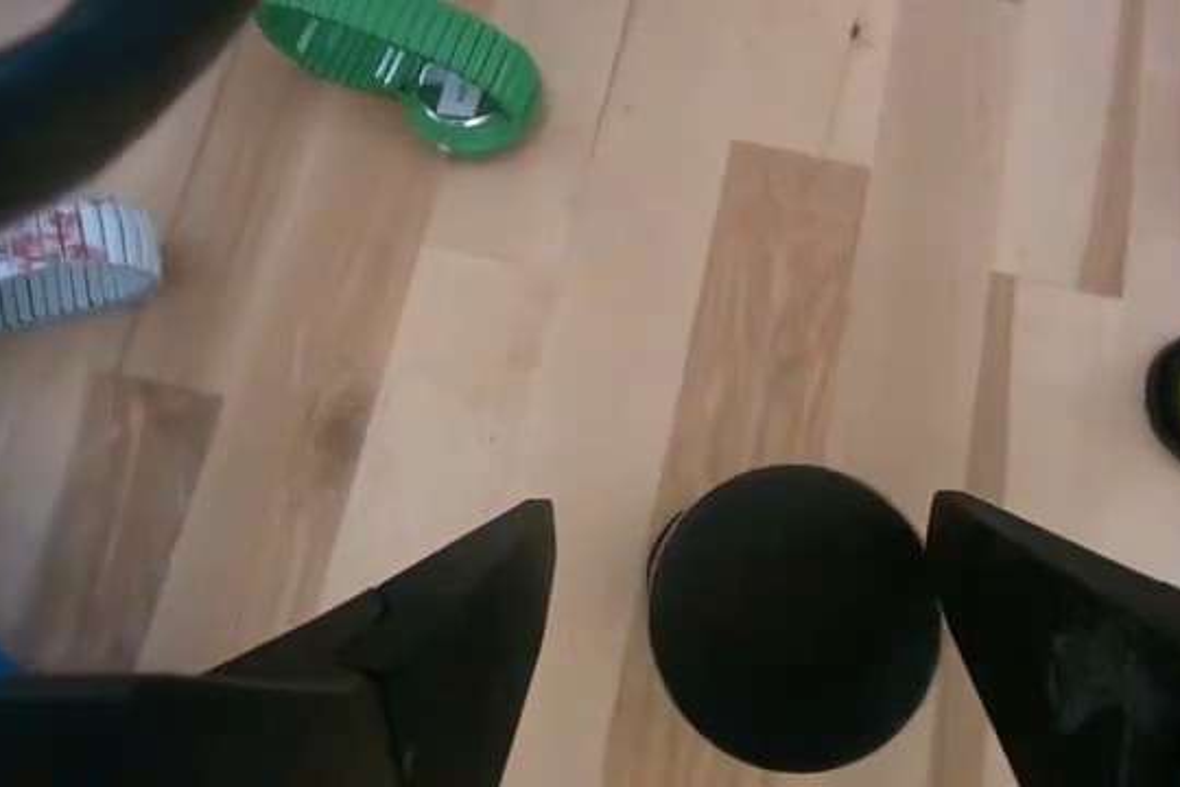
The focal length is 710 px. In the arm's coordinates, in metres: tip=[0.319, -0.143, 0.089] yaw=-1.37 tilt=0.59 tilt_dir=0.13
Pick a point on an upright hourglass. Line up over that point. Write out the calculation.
Upright hourglass: pixel (794, 617)
Going straight down, the gripper lands at: (751, 524)
Error right in the image ≈ 0.006 m
Error up in the image ≈ -0.015 m
Image right, in the arm's axes = (cos(yaw), sin(yaw)) = (cos(-1.37), sin(-1.37)) = (0.199, -0.980)
Image up, in the arm's axes = (-sin(yaw), cos(yaw)) = (0.980, 0.199)
Move = error right × image right + error up × image up = 0.006 × (0.199, -0.980) + (-0.015) × (0.980, 0.199) = (-0.014, -0.009) m
Goal = tip + move = (0.319, -0.143) + (-0.014, -0.009) = (0.305, -0.152) m
Distance to move = √((-0.014)² + (-0.009)²) = 0.017 m
Lined up to begin with (within 0.02 m)? 0.017 < 0.02, so yes
